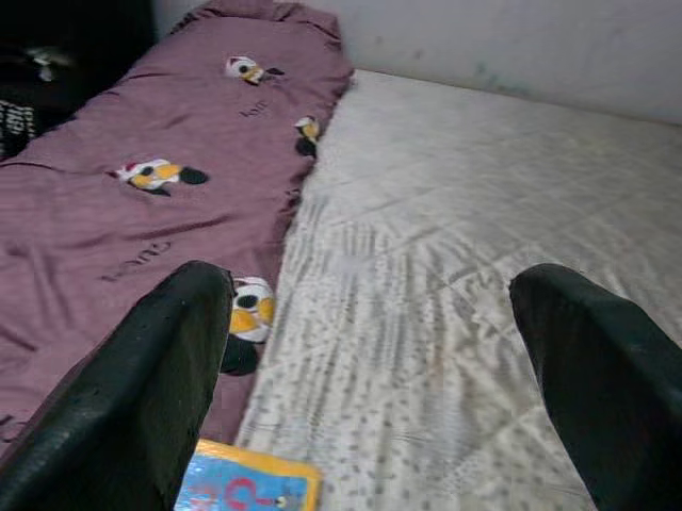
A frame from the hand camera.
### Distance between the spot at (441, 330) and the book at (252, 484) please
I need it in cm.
Approximately 29.2 cm

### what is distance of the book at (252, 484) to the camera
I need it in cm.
Approximately 36.3 cm

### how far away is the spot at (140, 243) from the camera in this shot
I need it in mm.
Approximately 575 mm

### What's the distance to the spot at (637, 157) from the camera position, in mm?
Approximately 1043 mm

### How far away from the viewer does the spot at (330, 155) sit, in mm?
Approximately 863 mm

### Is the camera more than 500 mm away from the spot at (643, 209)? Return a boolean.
True

